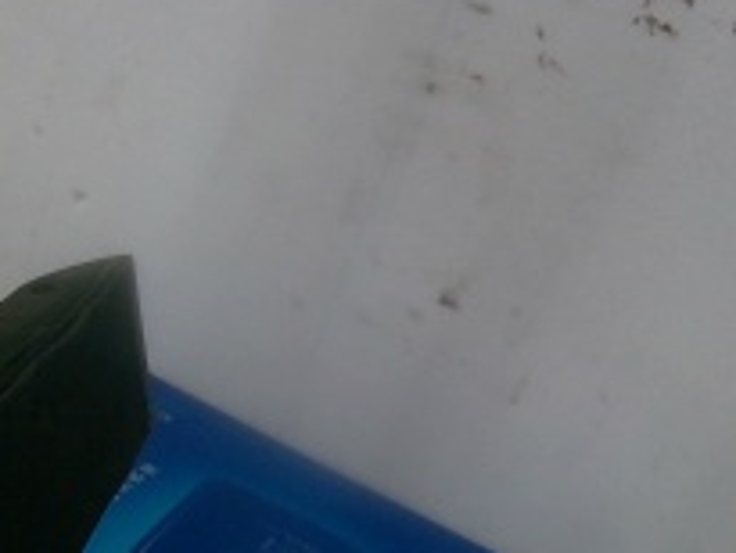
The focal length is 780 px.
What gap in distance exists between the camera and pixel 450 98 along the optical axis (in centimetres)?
27.2

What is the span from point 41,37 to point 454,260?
0.186 m

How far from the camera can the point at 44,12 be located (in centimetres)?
31.1

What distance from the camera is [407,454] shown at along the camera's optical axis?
29.4 cm

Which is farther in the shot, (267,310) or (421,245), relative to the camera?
(267,310)

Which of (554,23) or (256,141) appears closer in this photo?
(554,23)

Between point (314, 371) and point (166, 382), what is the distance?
63 millimetres

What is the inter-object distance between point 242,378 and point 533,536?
12.5 cm

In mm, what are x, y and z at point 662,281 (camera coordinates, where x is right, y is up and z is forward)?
(100, -2, 260)

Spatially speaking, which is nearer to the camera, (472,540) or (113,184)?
(472,540)

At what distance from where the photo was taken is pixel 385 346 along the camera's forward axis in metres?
0.291

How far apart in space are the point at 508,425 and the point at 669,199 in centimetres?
9.8

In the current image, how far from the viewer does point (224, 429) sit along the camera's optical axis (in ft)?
0.982

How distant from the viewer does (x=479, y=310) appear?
27.9 cm

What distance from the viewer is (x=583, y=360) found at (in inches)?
10.67

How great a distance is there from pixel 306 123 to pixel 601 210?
0.361 ft

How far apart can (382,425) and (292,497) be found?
0.146ft

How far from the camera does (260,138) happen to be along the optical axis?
0.293 metres

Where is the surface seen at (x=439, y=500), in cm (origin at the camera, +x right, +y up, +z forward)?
(2.7, -8.4, 29.3)

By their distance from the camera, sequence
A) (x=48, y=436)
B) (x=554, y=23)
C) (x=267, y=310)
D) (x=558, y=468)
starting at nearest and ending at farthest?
(x=48, y=436) → (x=554, y=23) → (x=558, y=468) → (x=267, y=310)

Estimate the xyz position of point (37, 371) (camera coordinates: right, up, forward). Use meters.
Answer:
(-0.031, -0.009, 0.074)

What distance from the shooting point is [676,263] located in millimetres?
258

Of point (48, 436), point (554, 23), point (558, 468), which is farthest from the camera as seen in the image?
point (558, 468)
